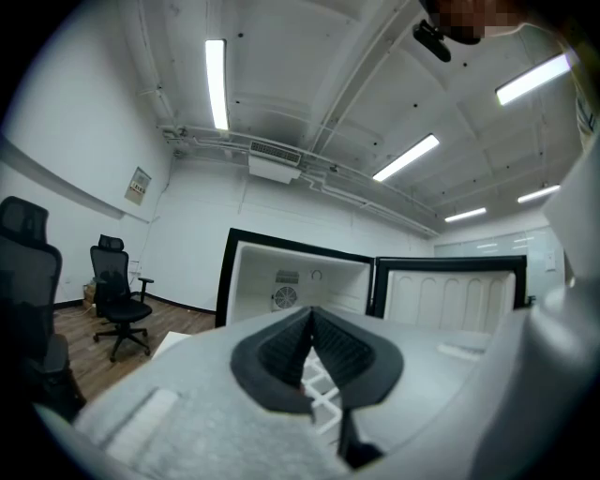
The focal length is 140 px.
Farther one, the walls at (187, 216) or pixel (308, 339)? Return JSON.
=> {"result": "walls at (187, 216)"}
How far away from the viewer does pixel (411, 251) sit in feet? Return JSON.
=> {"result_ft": 13.7}
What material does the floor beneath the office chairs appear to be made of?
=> The floor appears to be made of wood or a wood-look material.
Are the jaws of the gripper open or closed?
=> Closed, with the tips together.
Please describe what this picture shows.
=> A wide-angle view from a gripper shows a white room with black office chairs, bright ceiling lights, and an open fridge-like white compartment with black edging.
